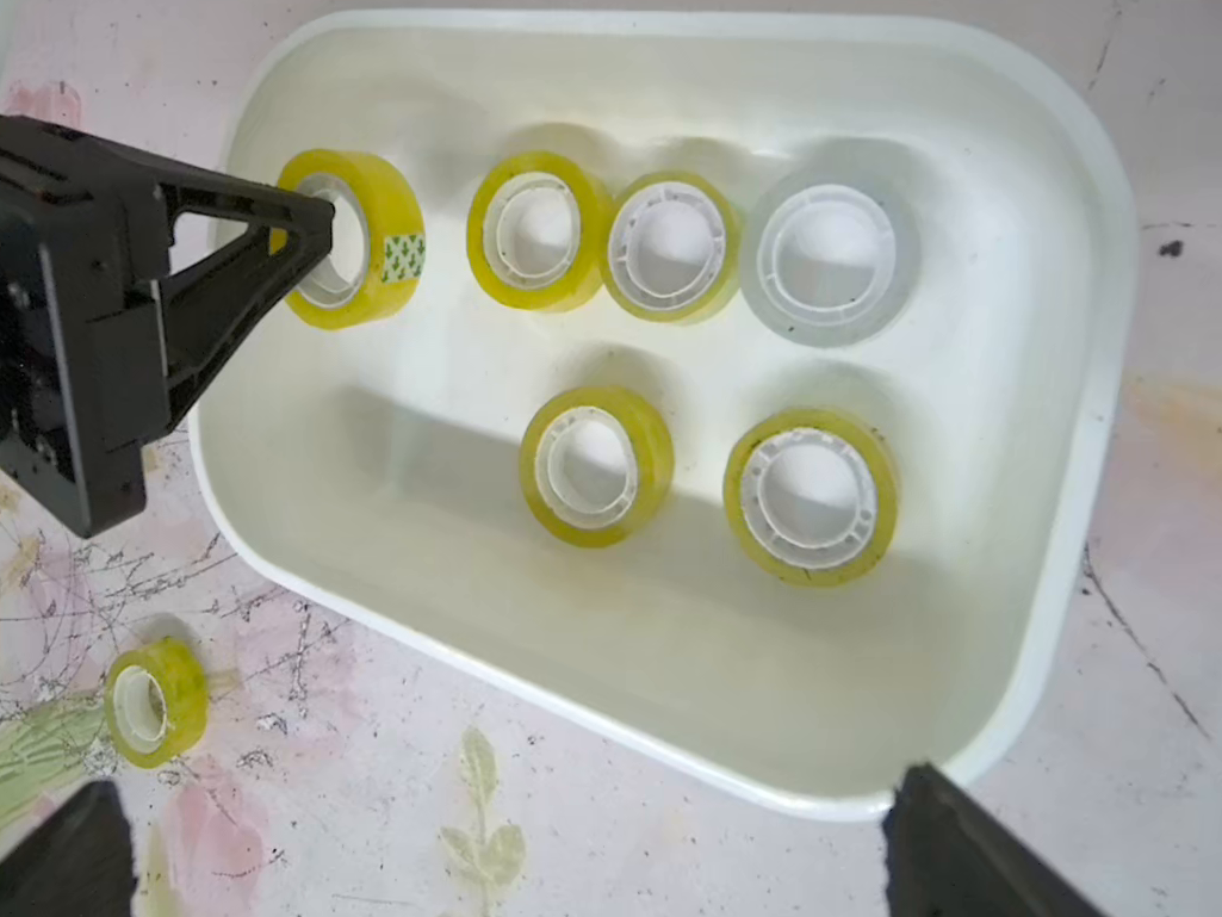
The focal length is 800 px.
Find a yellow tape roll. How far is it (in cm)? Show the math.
Pixel: (595, 452)
Edge pixels: (520, 467), (672, 467)
Apparent size = 672 - 520 = 152 px
Real size ≈ 4.9 cm
Distance = focal length * real size / apparent size = 800 * 4.9 / 152 = 25.8 cm
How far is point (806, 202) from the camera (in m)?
0.222
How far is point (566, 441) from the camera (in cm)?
26.9
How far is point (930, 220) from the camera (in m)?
0.222
